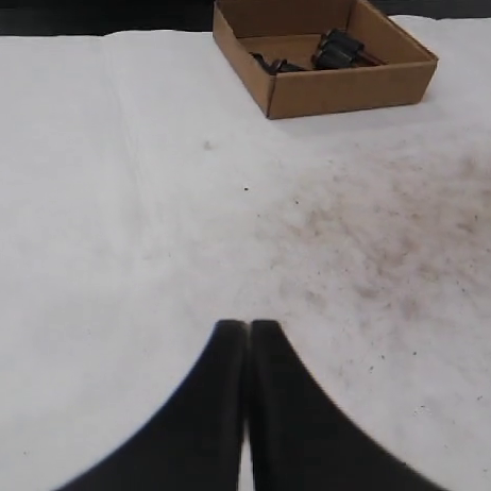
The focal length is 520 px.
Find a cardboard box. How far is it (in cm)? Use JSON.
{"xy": [274, 26], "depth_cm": 53.4}
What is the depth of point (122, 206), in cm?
33.1
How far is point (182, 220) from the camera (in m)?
0.328
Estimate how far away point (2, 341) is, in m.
0.252
